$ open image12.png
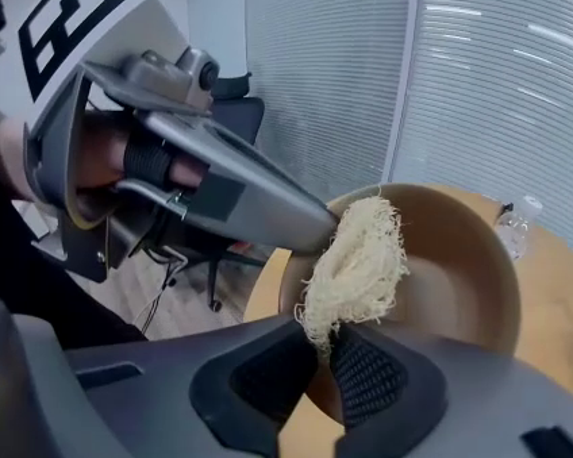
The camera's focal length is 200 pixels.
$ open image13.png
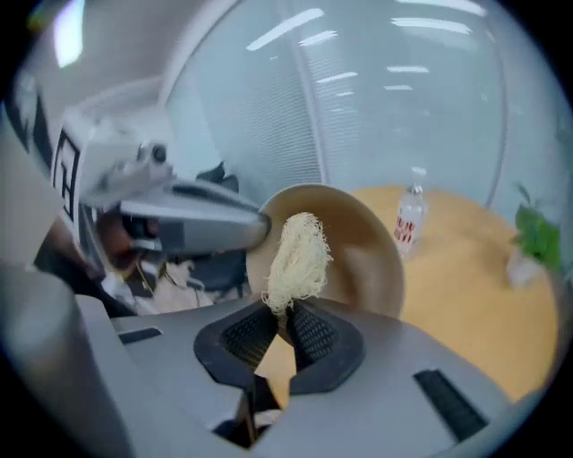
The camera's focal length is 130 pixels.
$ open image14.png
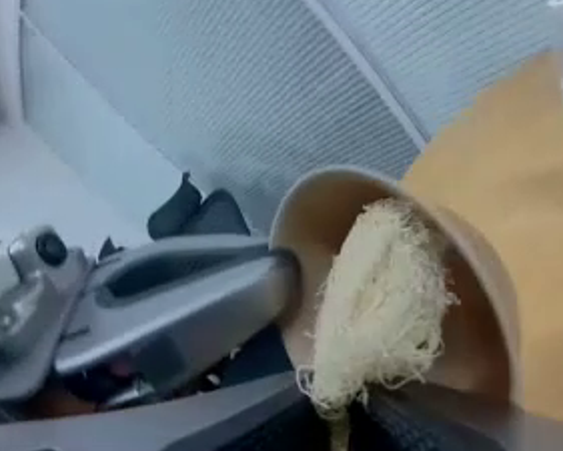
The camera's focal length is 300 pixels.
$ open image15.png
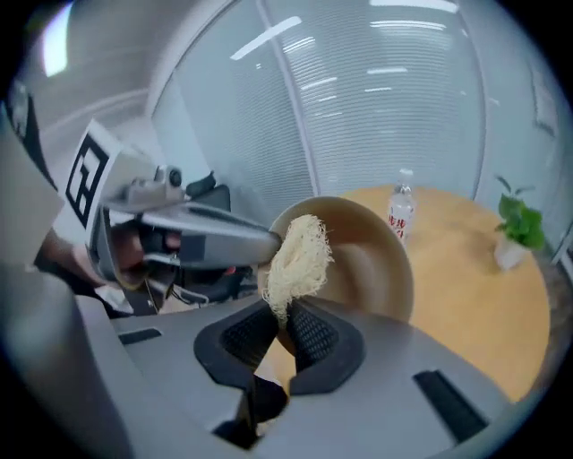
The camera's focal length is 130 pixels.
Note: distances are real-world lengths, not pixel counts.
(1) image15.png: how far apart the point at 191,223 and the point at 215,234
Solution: 0.018 m
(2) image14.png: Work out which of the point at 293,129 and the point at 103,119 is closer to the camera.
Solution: The point at 293,129
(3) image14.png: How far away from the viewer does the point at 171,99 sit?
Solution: 1.241 m
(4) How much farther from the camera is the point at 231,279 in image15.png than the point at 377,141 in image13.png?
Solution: 0.275 m
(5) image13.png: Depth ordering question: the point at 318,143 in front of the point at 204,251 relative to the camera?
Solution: No
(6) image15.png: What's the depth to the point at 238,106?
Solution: 0.788 m
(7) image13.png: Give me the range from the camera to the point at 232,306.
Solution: 0.074 m
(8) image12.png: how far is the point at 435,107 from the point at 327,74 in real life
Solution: 0.551 m
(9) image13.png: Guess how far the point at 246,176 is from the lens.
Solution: 1.268 m
